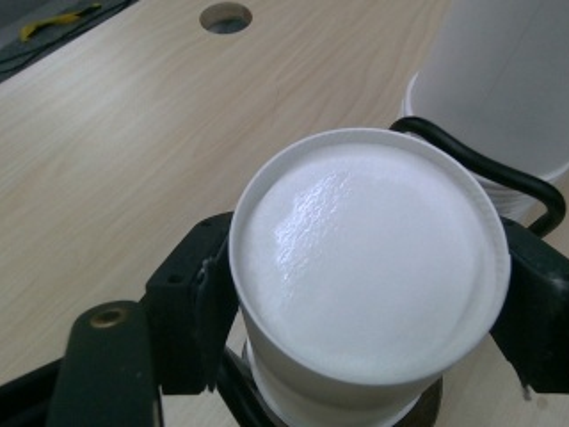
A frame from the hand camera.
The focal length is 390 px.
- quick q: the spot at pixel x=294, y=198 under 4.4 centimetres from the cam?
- no
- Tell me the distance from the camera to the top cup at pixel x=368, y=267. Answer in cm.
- 7.5 centimetres
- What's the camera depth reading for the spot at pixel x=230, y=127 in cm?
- 30.1 centimetres
